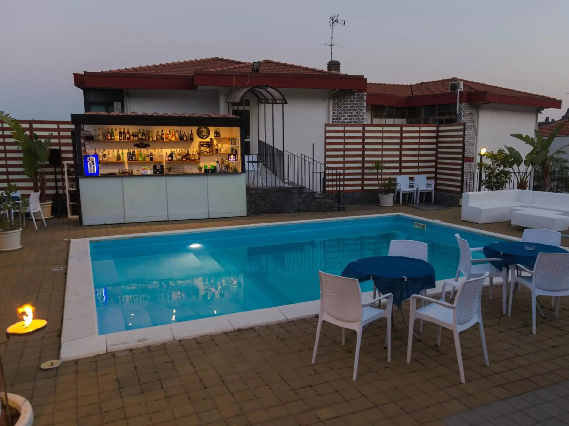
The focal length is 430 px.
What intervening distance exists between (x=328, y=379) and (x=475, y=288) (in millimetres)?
1478

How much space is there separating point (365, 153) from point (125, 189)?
773 cm

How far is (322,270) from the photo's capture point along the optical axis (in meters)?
8.03

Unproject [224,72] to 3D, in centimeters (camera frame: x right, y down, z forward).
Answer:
(-185, -435, 1350)

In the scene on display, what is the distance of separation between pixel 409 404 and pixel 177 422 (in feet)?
5.66

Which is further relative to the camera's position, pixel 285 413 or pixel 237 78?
pixel 237 78

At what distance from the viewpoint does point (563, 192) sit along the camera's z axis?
14.3 m

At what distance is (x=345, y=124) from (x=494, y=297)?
9.54 meters

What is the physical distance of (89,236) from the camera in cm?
975

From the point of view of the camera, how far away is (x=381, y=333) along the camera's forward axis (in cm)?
463

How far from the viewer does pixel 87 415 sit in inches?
126

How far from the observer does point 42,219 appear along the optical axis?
36.9ft

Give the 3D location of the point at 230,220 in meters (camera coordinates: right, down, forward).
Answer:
(-1.45, 0.21, 11.66)

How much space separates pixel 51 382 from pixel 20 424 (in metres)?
0.89

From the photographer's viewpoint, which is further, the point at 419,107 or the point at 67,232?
the point at 419,107

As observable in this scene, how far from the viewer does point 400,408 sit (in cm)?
324

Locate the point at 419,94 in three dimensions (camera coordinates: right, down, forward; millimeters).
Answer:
(6710, -5899, 21375)

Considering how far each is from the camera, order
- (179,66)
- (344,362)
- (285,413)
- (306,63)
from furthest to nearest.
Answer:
(306,63) > (179,66) > (344,362) > (285,413)

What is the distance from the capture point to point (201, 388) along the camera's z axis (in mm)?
3553

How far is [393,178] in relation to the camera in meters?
14.8

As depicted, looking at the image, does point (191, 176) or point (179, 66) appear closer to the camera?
point (191, 176)

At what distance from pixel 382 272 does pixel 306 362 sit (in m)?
1.13

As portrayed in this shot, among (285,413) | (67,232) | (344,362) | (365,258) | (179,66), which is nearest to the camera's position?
(285,413)
